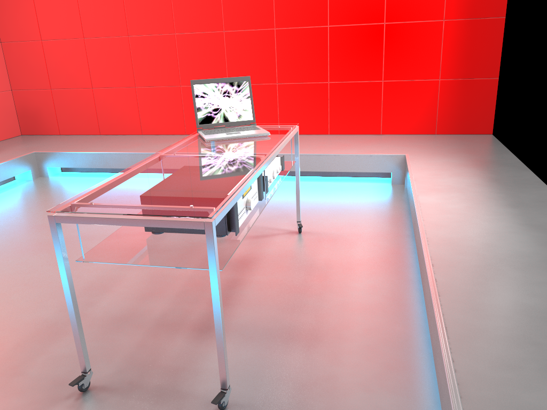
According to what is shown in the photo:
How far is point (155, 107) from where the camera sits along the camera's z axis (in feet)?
16.2

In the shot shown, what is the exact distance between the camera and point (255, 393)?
166 centimetres

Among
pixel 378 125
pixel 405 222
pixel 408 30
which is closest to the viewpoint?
pixel 405 222

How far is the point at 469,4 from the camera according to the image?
4019 millimetres

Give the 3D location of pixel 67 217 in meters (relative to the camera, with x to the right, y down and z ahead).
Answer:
(-0.64, 0.04, 1.48)

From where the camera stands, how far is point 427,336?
1.93 meters

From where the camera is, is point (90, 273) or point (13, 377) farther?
point (90, 273)

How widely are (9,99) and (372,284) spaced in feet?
15.4

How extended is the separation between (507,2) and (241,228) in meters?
3.46

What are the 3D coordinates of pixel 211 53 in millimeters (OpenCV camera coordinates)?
(-608, -1484, 4625)

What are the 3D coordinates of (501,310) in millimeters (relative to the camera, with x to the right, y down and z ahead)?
(788, 366, 1635)

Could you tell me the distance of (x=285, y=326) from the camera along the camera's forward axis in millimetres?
2038

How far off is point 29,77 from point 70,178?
148 centimetres

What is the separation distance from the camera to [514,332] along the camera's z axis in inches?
59.7

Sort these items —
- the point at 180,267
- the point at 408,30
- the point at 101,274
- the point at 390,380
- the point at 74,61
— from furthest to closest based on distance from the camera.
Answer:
the point at 74,61 → the point at 408,30 → the point at 101,274 → the point at 390,380 → the point at 180,267

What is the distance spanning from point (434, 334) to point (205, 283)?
3.91ft

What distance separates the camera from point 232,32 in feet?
14.8

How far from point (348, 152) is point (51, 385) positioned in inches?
112

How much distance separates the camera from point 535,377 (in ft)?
4.33

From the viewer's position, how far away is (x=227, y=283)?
242cm

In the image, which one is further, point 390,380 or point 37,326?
point 37,326

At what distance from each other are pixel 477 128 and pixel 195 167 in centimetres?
330

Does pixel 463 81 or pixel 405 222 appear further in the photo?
pixel 463 81
